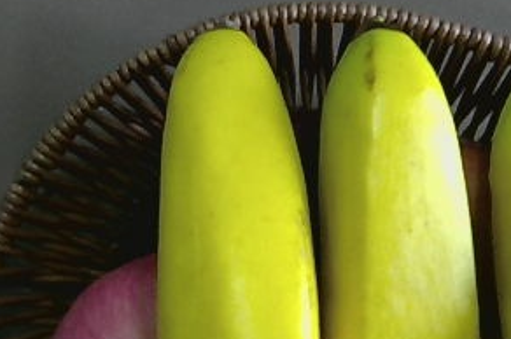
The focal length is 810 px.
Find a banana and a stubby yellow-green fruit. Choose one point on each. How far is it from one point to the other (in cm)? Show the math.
Banana: pixel (401, 322), depth ~ 18.6 cm
Stubby yellow-green fruit: pixel (237, 282), depth ~ 18.4 cm
Gap in the image plane ~ 3.9 cm
Depth gap = 18.6 - 18.4 = 0.2 cm
Straight-line distance = sqrt(gap in the image plane**2 + depth gap**2) = sqrt(3.9**2 + 0.2**2) = 3.9 cm
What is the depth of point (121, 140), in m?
0.274
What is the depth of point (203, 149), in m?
0.201
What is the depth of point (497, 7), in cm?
30.6
